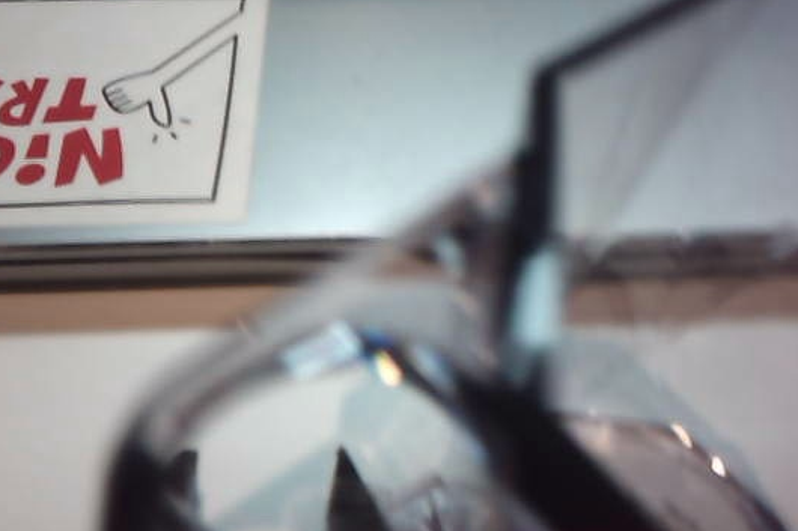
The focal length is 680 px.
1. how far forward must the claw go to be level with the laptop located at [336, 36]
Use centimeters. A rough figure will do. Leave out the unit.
12
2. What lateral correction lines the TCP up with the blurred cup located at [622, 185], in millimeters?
74 to the right
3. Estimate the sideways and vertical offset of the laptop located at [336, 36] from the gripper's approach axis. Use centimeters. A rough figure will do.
1 to the right; 3 up
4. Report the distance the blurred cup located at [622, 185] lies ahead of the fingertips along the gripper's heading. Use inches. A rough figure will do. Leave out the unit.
3
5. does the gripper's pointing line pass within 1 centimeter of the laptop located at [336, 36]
No.
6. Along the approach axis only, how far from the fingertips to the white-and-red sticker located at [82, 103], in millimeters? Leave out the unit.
98
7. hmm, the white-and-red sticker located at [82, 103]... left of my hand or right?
left
